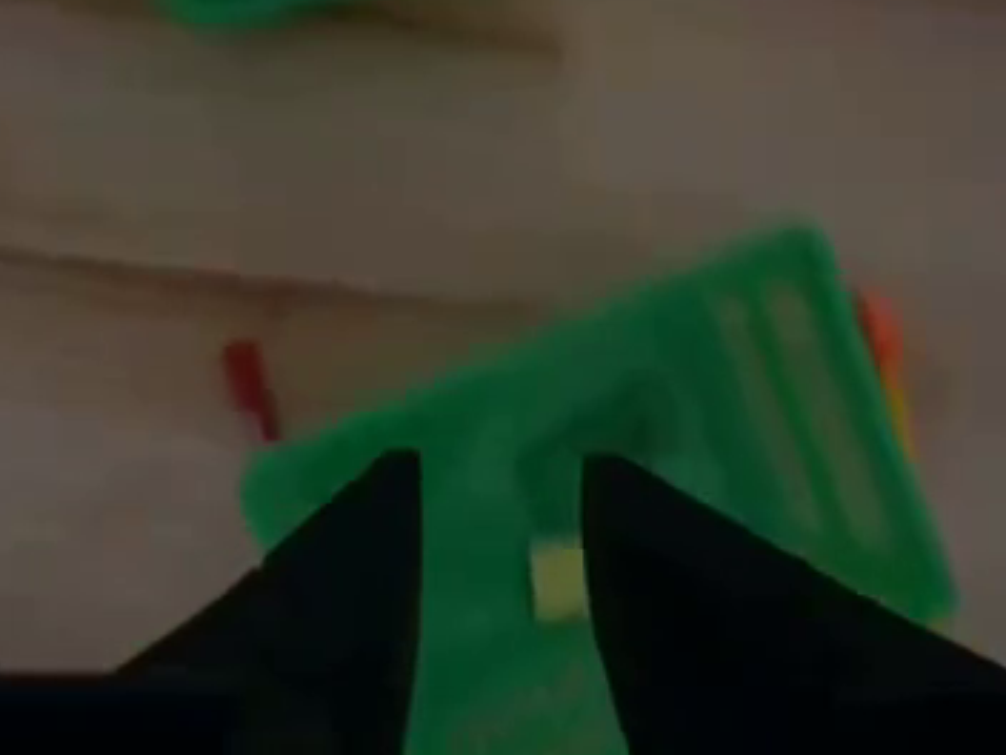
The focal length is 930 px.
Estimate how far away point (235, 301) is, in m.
0.263
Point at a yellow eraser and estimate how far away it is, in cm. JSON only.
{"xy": [558, 587], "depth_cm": 27.2}
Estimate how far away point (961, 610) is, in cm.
30.2
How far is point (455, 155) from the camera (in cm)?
27.0
